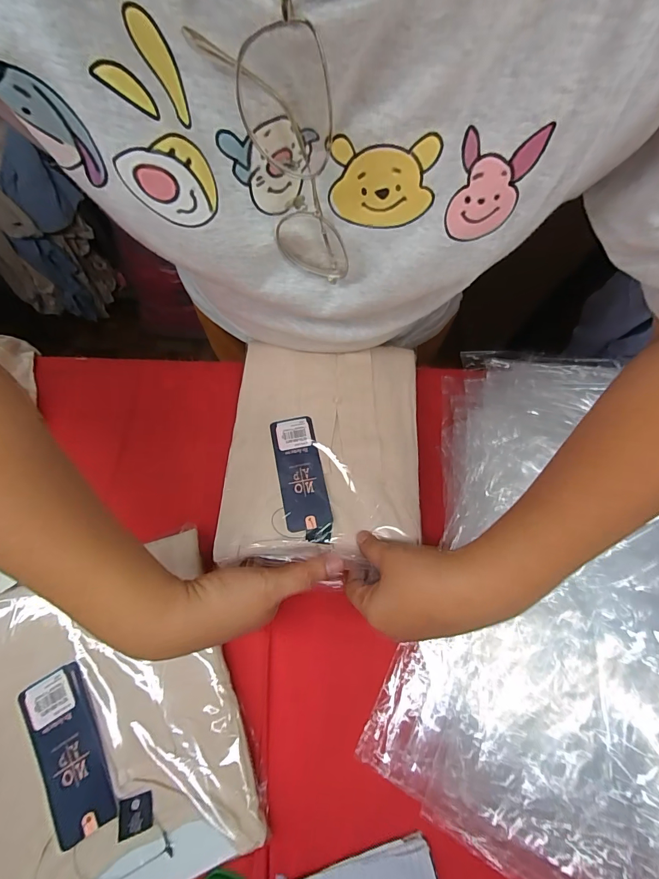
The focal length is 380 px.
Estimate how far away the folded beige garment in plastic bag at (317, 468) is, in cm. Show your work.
Edges: (288, 349), (288, 562)
True size: about 23.3 cm
Size in the image = 562 - 349 = 213 px
Depth = focal length * true size / size in the image = 380 * 23.3 / 213 = 41.6 cm
